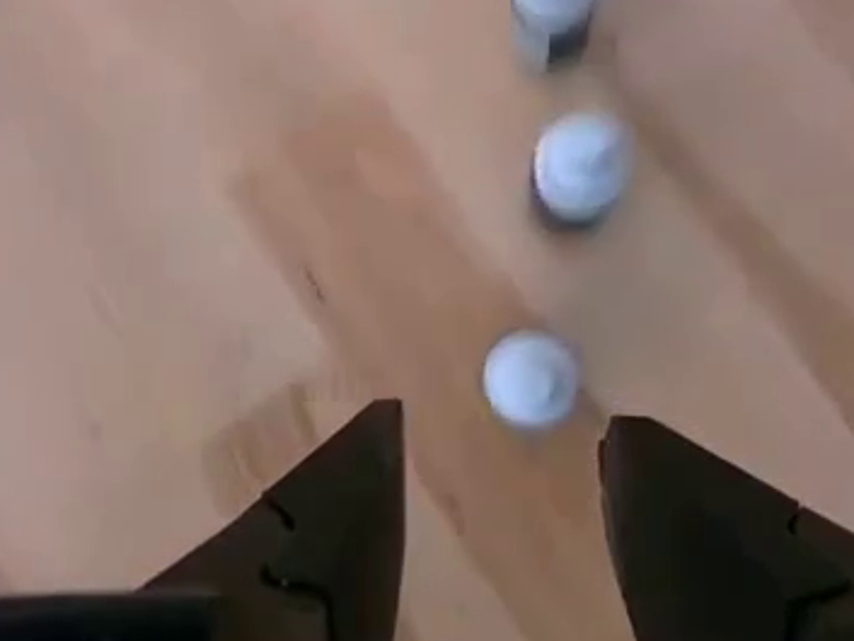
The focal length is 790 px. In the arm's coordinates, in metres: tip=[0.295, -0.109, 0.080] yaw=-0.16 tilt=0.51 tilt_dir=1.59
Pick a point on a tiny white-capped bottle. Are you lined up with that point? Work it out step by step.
Tiny white-capped bottle: pixel (533, 368)
Going straight down, the gripper lands at: (514, 434)
Gap right in the image ≈ 0.004 m
Gap up in the image ≈ 0.012 m
Image right, in the arm's axes = (cos(yaw), sin(yaw)) = (cos(-0.16), sin(-0.16)) = (0.987, -0.159)
Image up, in the arm's axes = (-sin(yaw), cos(yaw)) = (0.159, 0.987)
Move = gap right × image right + gap up × image up = 0.004 × (0.987, -0.159) + 0.012 × (0.159, 0.987) = (0.006, 0.011) m
New position = tip + move = (0.295, -0.109) + (0.006, 0.011) = (0.301, -0.098) m
Distance to move = √(0.006² + 0.011²) = 0.013 m
Lined up (within 0.02 m)? 0.013 < 0.02, so yes
